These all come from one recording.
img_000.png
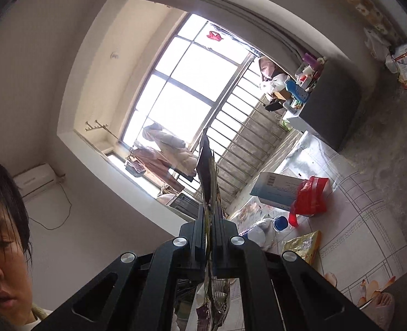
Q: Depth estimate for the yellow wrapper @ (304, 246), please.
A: ~24.0 centimetres.
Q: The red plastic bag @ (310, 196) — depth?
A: ~28.3 centimetres.
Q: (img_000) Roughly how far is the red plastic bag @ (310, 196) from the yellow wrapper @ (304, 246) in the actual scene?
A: ~9.9 centimetres.
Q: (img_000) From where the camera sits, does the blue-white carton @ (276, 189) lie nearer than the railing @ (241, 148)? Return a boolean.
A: True
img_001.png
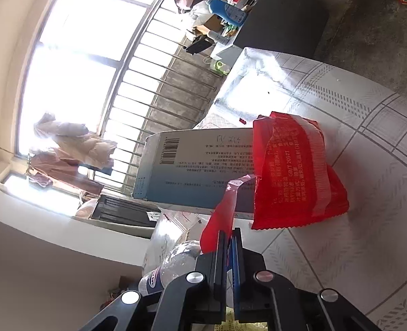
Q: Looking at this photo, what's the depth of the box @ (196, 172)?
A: ~17.2 centimetres.
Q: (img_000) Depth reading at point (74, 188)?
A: ~160.7 centimetres.
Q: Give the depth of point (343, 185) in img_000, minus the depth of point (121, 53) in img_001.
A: -179.3 centimetres.
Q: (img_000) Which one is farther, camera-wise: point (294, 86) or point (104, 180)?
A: Point (104, 180).
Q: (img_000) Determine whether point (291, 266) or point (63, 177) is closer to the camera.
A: Point (291, 266).
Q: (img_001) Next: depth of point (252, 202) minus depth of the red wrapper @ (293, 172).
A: ~2.5 centimetres.
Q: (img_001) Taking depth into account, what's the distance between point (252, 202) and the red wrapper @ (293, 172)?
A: ~3.8 centimetres.
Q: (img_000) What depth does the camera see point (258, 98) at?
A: ~224.9 centimetres.
